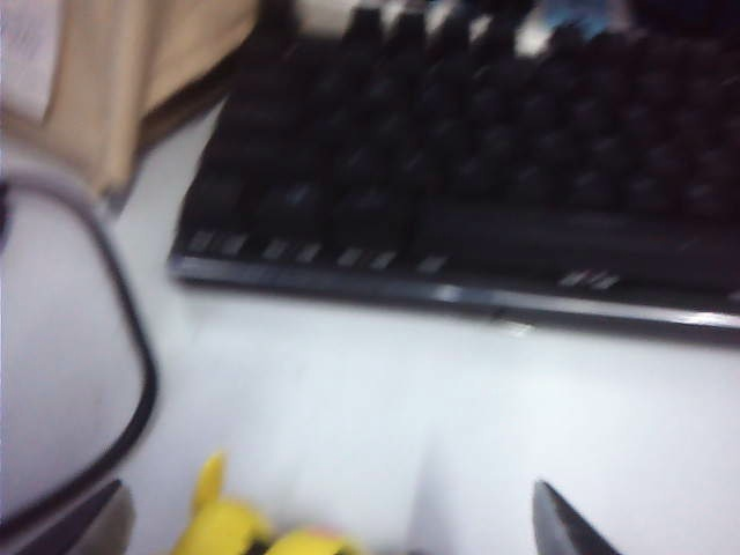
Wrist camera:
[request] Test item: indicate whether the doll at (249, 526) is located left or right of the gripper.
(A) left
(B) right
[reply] (A)
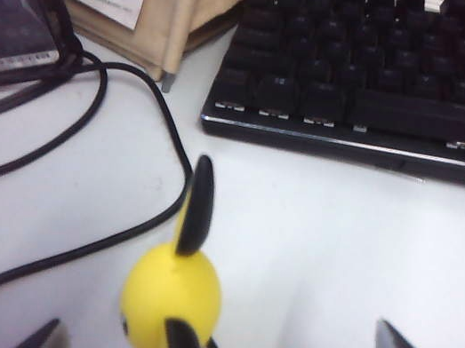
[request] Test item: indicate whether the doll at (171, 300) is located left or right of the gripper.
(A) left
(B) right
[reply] (A)
